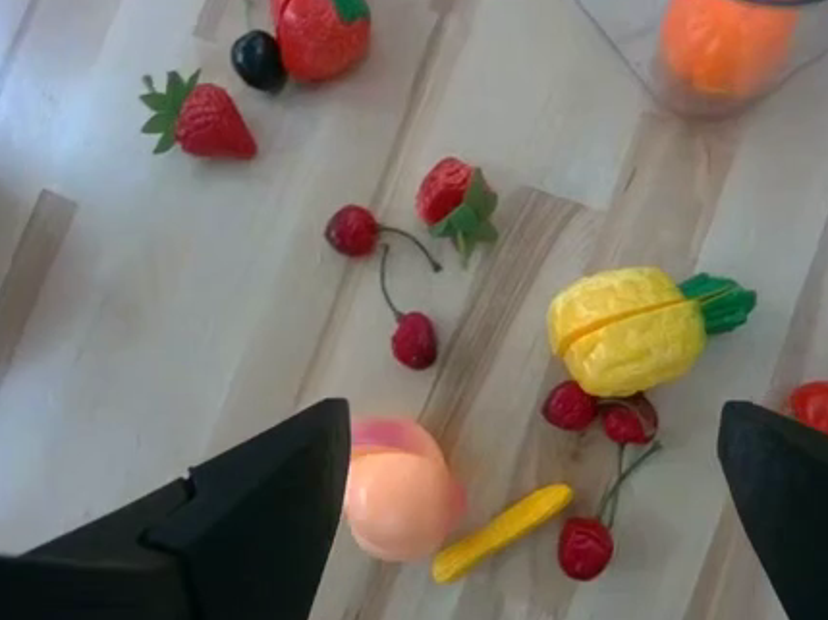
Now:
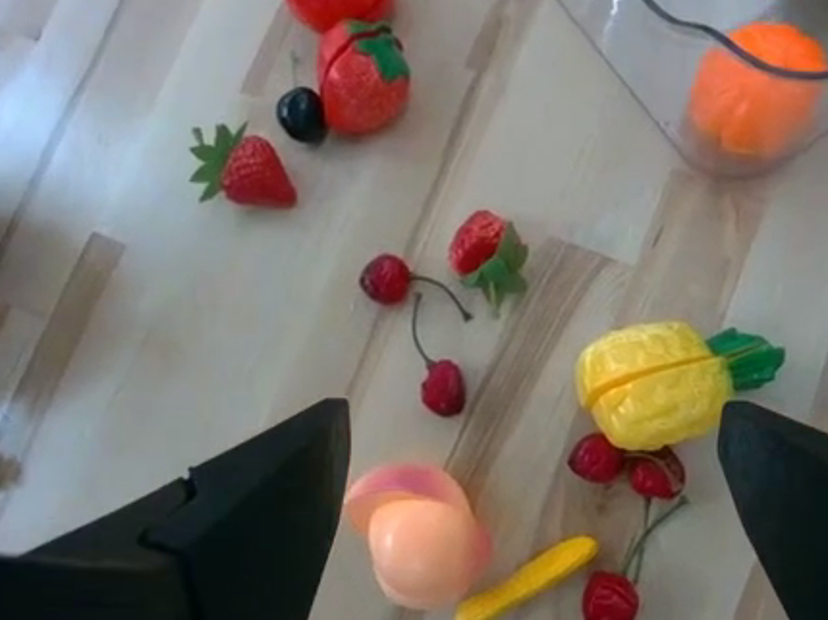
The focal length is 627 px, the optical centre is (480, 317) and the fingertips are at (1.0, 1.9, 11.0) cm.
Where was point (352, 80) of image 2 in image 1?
[309, 20]
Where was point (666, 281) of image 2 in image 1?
[638, 226]
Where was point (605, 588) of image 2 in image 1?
[579, 533]
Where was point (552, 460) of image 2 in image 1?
[526, 410]
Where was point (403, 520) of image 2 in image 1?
[377, 474]
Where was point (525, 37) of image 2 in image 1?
out of view
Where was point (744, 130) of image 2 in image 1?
[716, 67]
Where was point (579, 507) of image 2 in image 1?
[554, 455]
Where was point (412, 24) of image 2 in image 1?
out of view
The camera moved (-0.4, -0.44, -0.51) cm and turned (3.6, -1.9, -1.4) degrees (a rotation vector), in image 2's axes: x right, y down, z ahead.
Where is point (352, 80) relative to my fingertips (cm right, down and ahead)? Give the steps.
Same point in image 1: (309, 20)
Lens distortion: small
Corrected for the turn = (309, 20) rotated by (-3.6, 1.9, 1.4) degrees = (342, 65)
Disparity in y = 65 - 80 = -15 px
Pixels from centre = 65 - 317 = -252 px
Depth = (focal length * move down - pixels from centre * move ahead) / disparity = (627 * (-0.44) - (-252) * (-0.51)) / (-15) = (-275.88 - 128.52) / (-15) = -404.4 / (-15) = 27.0 cm
Right of the camera = (x - centre x) * depth / focal length = (352 - 480) * 27.0 / 627 = -5.5 cm
Down from the camera = (y - centre y) * depth / focal length = (80 - 317) * 27.0 / 627 = -10.2 cm
Offset = (right, down, depth) - fingertips = (-5.5, -10.2, 27.0) - (1.0, 1.9, 11.0) = (-6.5, -12.1, 16.0) cm
Between the fingers? no
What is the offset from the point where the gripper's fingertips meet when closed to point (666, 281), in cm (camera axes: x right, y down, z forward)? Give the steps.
Same point in image 1: (638, 226)
Lens distortion: small, but there's too little parallax to triangulate reliably
Depth by eye: about 27.3 cm
Right of the camera = (x - centre x) * depth / focal length = (666 - 480) * 27.3 / 627 = 8.1 cm
Down from the camera = (y - centre y) * depth / focal length = (281 - 317) * 27.3 / 627 = -1.6 cm
Offset = (right, down, depth) - fingertips = (8.1, -1.6, 27.3) - (1.0, 1.9, 11.0) = (7.1, -3.5, 16.3) cm
Between the fingers? no
